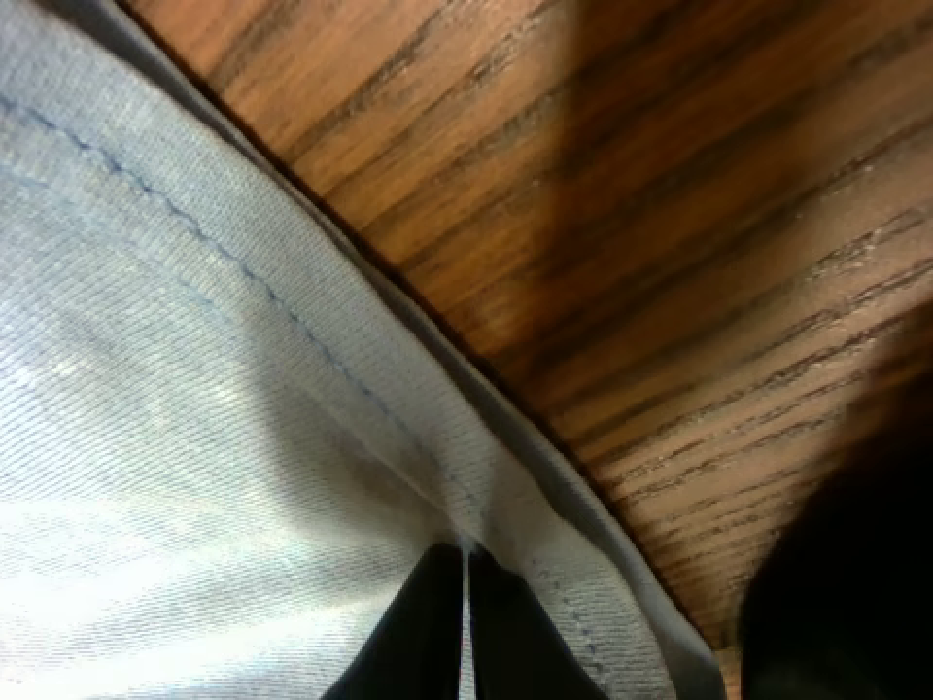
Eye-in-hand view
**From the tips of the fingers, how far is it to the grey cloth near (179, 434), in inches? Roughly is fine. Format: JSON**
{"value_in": 2}

